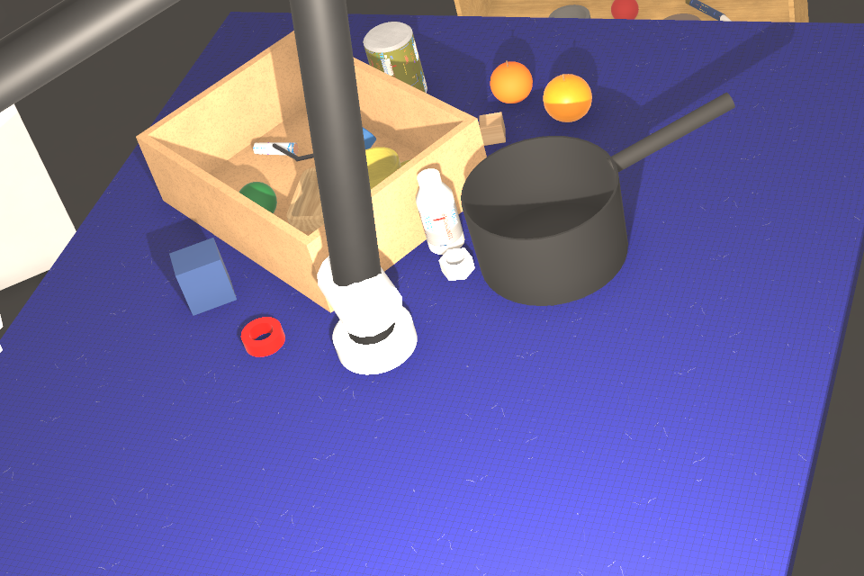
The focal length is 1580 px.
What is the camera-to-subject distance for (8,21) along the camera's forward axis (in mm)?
4414

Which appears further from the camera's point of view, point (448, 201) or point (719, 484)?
point (448, 201)

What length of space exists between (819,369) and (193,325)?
2.679 feet

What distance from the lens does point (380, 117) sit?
228.6cm

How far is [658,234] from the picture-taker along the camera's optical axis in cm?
203.6

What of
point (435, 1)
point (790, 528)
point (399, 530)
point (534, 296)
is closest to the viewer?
point (790, 528)

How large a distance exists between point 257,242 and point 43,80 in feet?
1.925

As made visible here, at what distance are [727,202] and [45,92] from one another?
2508 millimetres

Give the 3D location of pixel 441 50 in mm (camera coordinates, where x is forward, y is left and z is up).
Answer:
(2444, -15, 367)

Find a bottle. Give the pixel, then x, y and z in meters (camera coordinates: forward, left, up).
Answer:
(438,212), at (2.048, -0.009, 0.097)

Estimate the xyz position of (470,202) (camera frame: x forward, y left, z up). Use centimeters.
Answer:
(202.6, -4.9, 10.9)

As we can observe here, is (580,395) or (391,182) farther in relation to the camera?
(391,182)

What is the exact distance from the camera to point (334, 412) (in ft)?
6.328

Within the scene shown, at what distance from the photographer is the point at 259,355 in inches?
79.82

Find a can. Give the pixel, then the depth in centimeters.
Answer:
(395, 53), 228.7 centimeters

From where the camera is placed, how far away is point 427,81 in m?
2.392

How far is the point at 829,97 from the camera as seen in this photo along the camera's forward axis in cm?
216.2

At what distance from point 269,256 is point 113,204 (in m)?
0.347

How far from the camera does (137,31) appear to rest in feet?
13.857
